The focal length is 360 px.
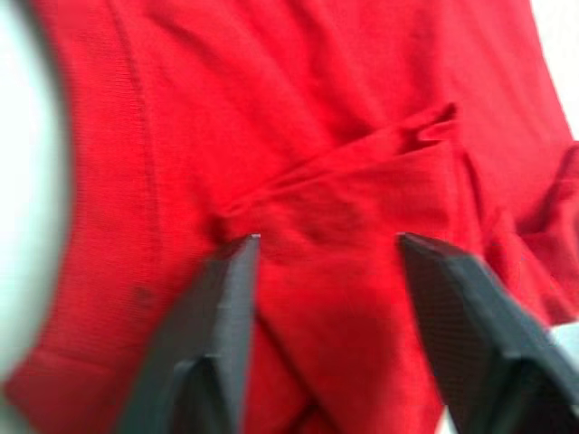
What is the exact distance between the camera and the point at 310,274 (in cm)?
10.3

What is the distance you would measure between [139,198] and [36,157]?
1.01 inches

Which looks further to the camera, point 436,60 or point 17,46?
point 436,60

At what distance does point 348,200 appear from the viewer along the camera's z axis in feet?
0.36

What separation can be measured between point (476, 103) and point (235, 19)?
0.11m

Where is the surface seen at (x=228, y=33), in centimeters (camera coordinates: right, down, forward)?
(-2.0, -5.9, 11.3)

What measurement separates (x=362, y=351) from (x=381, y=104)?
85 mm

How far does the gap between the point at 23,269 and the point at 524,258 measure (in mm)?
169

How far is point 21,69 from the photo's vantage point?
8.1 centimetres

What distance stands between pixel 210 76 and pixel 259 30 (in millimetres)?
29

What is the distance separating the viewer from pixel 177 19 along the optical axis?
4.08 inches

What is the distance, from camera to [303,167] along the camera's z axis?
10.8 cm

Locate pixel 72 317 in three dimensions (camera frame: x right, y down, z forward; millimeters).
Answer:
(-46, 21, 74)

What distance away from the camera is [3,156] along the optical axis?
7.7 cm

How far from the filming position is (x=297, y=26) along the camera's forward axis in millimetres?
120

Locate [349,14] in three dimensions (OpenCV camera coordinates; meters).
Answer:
(0.024, -0.081, 0.142)

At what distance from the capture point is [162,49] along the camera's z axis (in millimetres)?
95

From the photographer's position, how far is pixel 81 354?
0.239ft

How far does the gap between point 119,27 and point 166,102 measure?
0.076 feet

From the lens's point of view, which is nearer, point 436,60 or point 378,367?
point 378,367

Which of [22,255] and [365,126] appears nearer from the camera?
[22,255]
